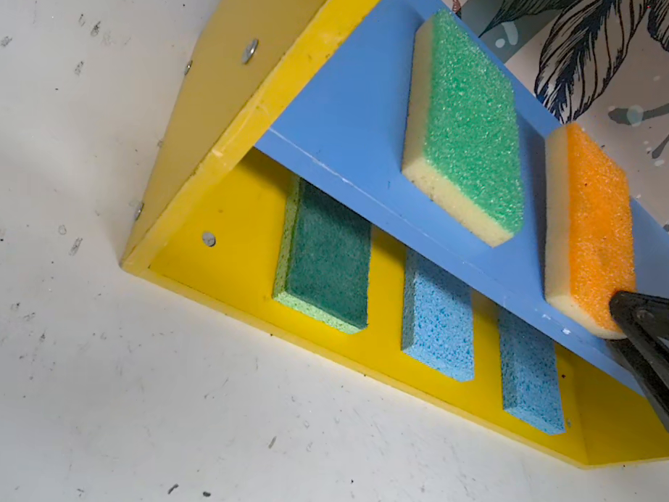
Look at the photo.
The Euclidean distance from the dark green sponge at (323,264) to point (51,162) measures 177 mm.
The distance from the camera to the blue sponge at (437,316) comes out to 415 mm.
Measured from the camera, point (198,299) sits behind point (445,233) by 54 mm.
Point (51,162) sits 279 mm from the camera.
